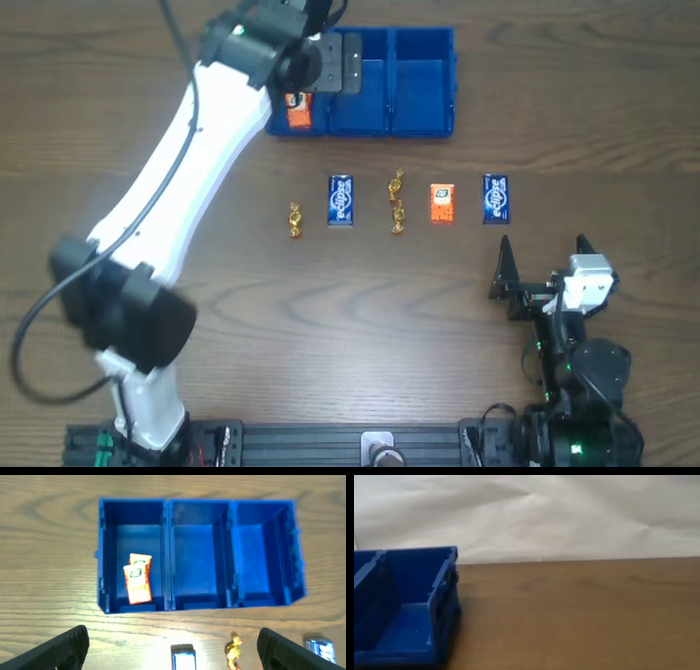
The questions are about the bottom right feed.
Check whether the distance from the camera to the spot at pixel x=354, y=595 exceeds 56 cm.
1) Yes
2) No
2
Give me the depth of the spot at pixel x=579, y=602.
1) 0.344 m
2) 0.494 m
2
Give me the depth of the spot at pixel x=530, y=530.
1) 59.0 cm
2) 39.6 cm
1
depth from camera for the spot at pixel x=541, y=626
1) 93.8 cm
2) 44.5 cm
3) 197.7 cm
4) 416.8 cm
2
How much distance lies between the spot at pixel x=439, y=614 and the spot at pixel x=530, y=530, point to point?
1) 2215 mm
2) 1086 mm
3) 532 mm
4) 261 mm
4
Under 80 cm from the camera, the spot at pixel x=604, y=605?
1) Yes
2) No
1
